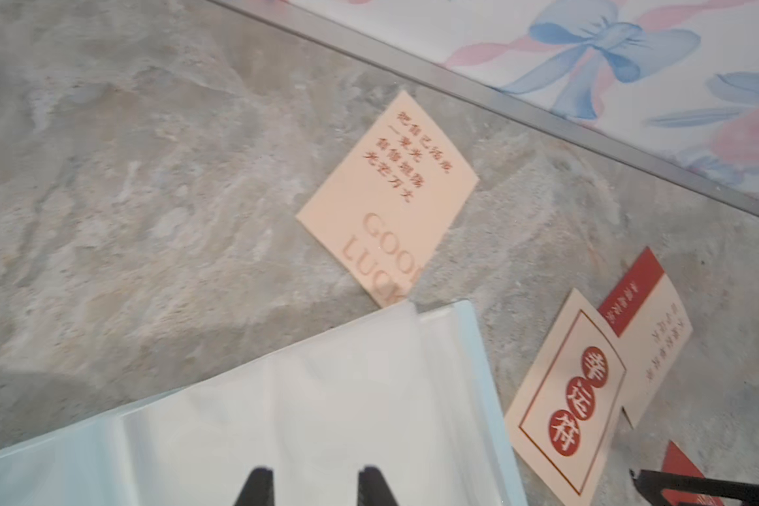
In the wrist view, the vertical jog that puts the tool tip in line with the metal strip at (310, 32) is 2.6 in up.
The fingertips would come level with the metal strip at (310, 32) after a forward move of 11.8 in.
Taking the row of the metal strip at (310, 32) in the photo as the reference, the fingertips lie below it.
